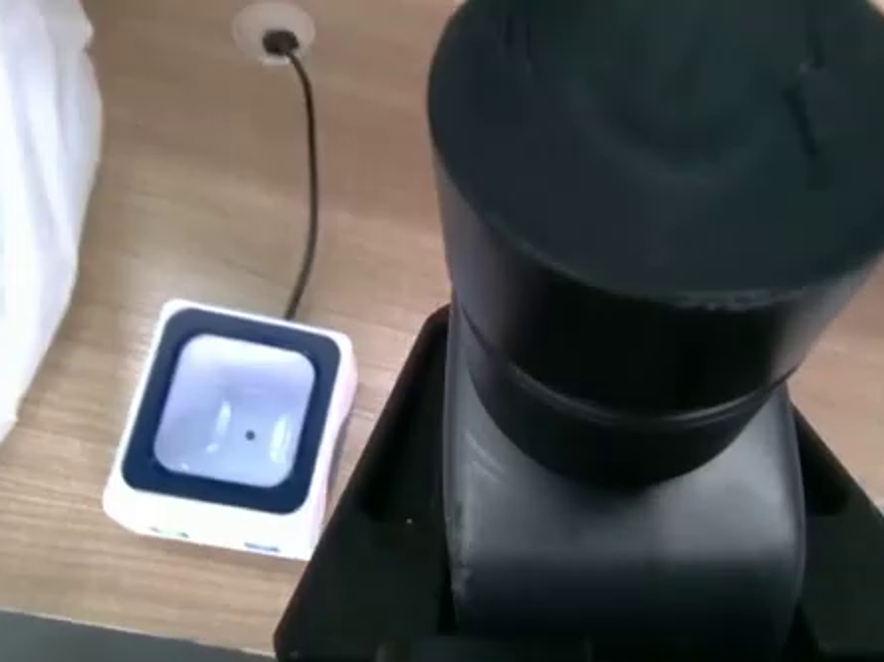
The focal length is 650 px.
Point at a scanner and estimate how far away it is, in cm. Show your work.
Pixel: (229, 414)
Endpoints: (204, 543), (258, 317)
Apparent size = sqrt((258 - 204)^2 + (543 - 317)^2) = 232 px
Actual size ≈ 11.8 cm
Depth = focal length * actual size / apparent size = 650 * 11.8 / 232 = 33.1 cm
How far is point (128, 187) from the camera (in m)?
0.409
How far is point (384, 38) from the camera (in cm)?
49.1
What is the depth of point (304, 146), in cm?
44.7
